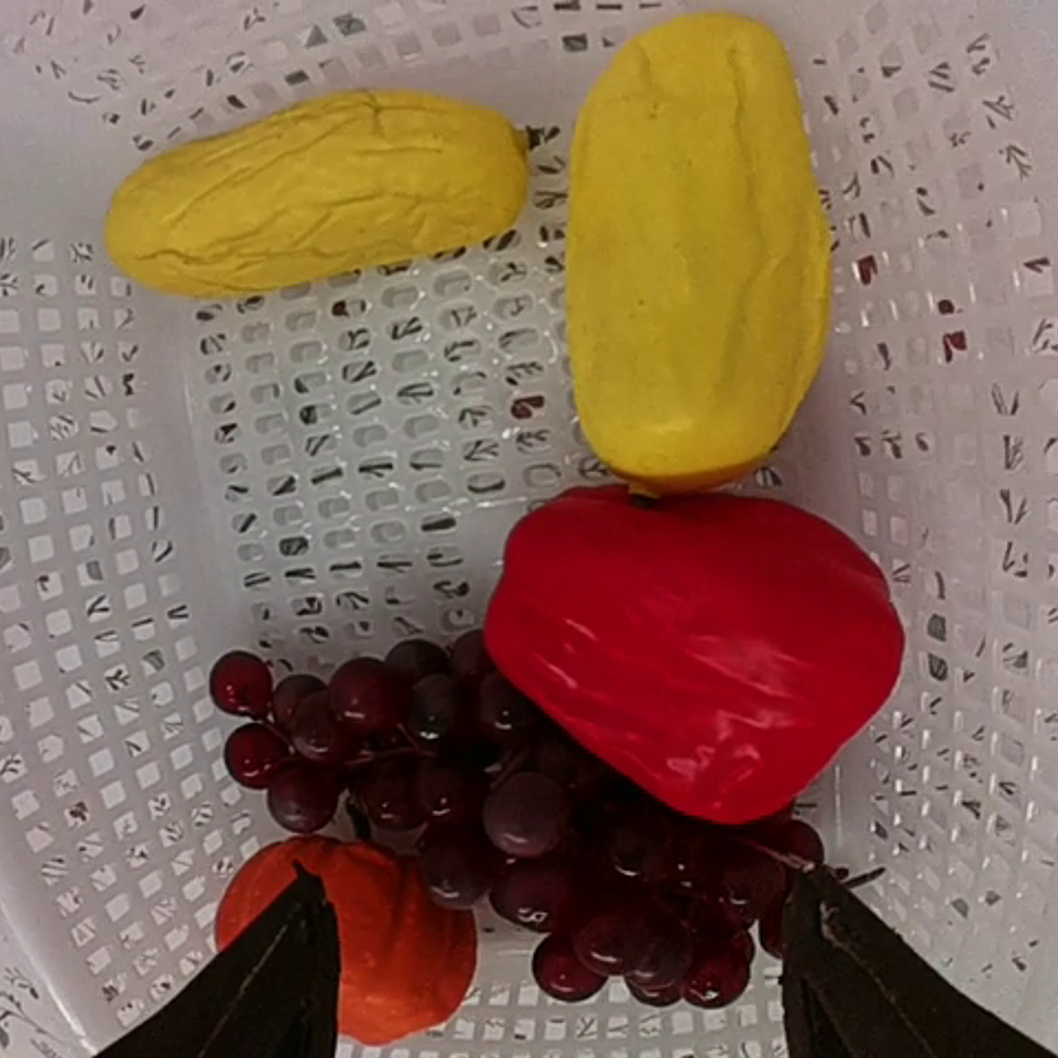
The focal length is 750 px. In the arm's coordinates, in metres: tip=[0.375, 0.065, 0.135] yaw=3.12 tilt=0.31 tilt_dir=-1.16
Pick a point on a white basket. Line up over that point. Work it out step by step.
White basket: at (126, 483)
Going straight down, the gripper lands at: (596, 716)
Gap right in the picture ~ -0.139 m
Gap up in the picture ~ 0.050 m
Picture right, in the arm's axes = (cos(yaw), sin(yaw)) = (cos(3.12), sin(3.12)) = (-1.000, 0.022)
Picture up, in the arm's axes = (-sin(yaw), cos(yaw)) = (-0.022, -1.000)
Move = gap right * picture right + gap up * picture up = -0.139 * (-1.000, 0.022) + 0.050 * (-0.022, -1.000) = (0.138, -0.053) m
Goal = tip + move = (0.375, 0.065) + (0.138, -0.053) = (0.513, 0.012) m
Length of the move = sqrt(0.138**2 + (-0.053)**2) = 0.148 m
Lined up before the move (within 0.02 m)? 0.148 >= 0.02, so no
